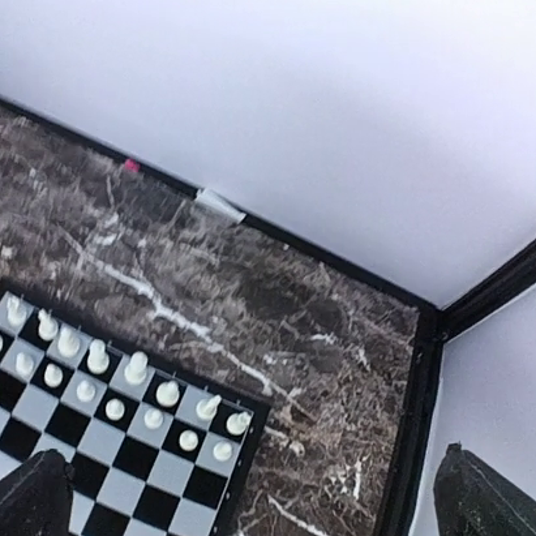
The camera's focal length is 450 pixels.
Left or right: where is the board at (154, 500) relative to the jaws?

left

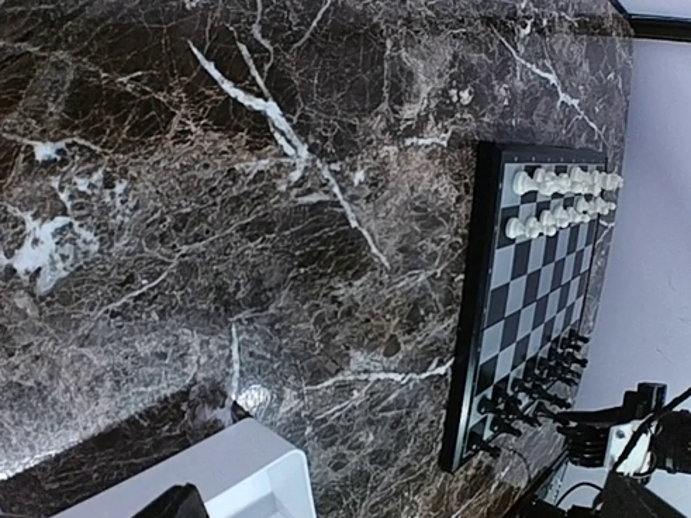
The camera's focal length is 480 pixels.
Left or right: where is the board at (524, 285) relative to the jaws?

right

